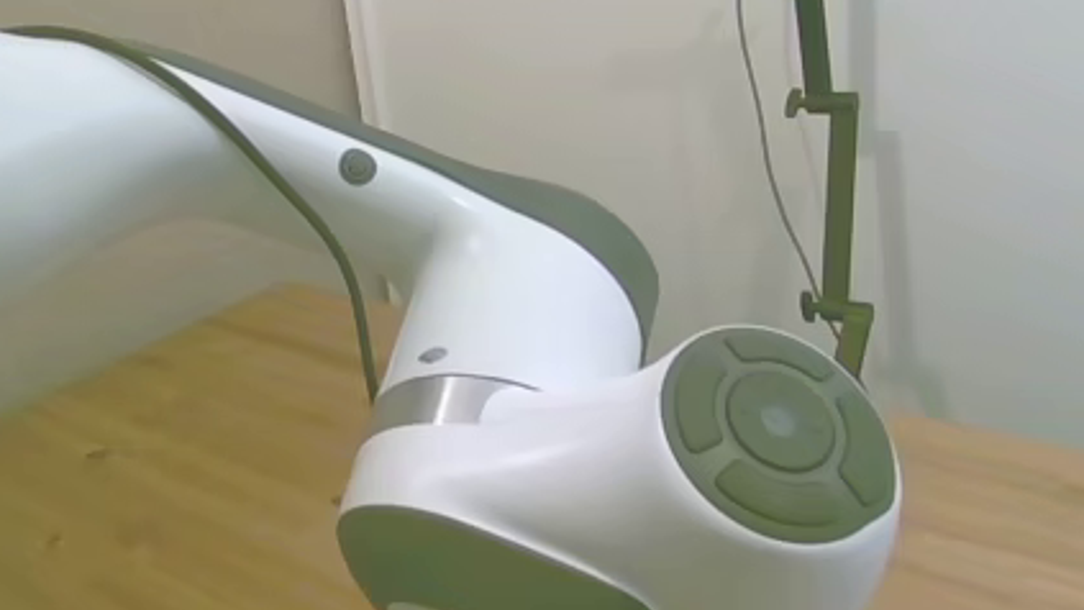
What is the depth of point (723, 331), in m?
0.31
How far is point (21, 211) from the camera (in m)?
0.30
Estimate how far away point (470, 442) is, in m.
0.32
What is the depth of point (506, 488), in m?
0.31
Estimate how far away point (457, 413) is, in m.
0.33
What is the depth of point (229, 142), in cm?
36.1
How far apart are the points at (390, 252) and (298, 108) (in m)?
0.07
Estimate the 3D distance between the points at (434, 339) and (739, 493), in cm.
12.4
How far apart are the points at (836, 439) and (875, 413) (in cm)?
2.1
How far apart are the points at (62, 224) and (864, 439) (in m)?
0.25
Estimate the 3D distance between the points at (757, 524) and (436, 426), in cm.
10.5
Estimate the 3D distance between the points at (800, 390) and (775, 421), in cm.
1.5
